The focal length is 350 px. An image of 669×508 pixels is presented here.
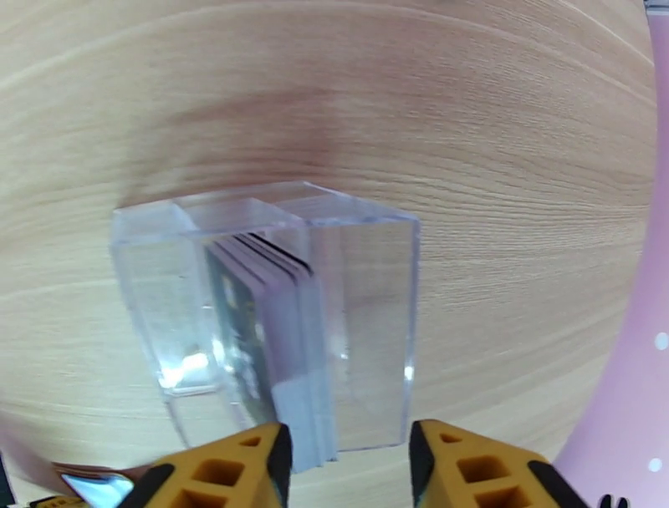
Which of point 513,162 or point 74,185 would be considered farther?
point 513,162

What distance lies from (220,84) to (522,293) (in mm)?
215

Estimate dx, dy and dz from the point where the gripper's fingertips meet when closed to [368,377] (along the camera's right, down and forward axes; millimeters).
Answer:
(11, 19, 112)

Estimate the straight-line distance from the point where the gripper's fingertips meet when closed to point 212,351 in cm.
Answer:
10.6

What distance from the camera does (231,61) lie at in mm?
125

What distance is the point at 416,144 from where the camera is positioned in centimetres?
16.1

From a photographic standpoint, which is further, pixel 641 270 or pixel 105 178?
pixel 641 270

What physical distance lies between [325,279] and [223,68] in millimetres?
110

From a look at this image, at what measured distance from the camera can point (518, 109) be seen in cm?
16.8

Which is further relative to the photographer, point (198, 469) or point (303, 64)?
point (303, 64)

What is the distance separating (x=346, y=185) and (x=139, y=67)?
0.11 m

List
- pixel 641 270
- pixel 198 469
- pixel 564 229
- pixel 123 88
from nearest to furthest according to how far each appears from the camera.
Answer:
pixel 198 469 < pixel 123 88 < pixel 564 229 < pixel 641 270

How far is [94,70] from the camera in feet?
0.35

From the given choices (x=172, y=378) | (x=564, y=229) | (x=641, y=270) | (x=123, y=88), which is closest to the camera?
(x=123, y=88)

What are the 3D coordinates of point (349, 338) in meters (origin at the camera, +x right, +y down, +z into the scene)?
(0.002, 0.041, 0.188)

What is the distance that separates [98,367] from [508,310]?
0.847 feet

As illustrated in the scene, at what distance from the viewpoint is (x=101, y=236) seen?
13.4cm

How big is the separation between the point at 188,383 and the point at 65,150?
138mm

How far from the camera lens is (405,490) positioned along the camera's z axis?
269 mm

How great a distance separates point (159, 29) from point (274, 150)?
82mm

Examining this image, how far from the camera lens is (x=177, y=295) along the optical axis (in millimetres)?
154

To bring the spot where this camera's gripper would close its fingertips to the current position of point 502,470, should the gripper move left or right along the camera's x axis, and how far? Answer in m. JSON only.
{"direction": "right", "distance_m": 0.033}

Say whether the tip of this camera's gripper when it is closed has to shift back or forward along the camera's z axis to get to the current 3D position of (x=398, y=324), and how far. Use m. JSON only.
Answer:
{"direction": "forward", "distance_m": 0.103}

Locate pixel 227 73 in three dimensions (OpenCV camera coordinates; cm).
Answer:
(-5.0, -8.0, 12.7)

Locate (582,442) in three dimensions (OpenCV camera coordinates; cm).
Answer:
(36.0, 27.3, 38.0)

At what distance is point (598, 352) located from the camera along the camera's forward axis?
0.937 ft

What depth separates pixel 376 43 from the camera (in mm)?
138
